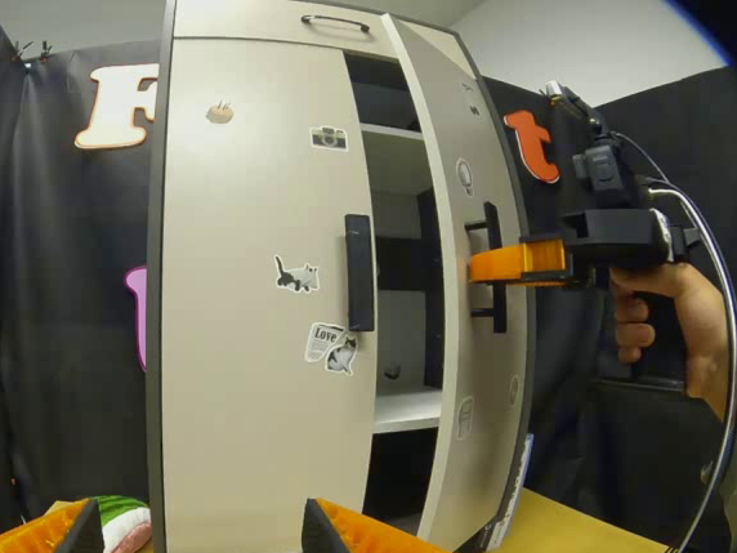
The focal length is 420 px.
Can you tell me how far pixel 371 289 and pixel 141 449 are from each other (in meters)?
0.66

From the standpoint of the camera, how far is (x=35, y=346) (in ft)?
2.06

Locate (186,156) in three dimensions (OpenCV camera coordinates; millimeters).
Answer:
(-198, -164, 428)

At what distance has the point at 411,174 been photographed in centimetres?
74.7

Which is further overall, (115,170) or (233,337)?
(115,170)

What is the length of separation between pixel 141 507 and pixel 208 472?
0.24 metres

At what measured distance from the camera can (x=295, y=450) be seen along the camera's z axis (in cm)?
42.7

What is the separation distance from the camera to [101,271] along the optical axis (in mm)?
718

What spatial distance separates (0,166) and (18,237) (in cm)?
20.3

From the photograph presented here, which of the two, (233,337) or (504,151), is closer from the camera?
(233,337)

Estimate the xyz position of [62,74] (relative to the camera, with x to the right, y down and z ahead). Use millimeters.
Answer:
(-705, -655, 743)

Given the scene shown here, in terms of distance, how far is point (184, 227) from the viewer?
414 millimetres

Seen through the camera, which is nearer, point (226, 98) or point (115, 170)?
point (226, 98)

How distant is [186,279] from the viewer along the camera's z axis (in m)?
0.41

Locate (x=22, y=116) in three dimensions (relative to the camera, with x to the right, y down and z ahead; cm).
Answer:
(-78.0, -50.5, 68.5)

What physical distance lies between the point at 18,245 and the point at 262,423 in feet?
2.34

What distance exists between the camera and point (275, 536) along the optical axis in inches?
15.83

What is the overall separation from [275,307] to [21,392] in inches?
26.13

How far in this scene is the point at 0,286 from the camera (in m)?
0.61

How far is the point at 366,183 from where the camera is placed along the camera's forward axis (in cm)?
51.4

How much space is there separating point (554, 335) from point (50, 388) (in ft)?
3.87
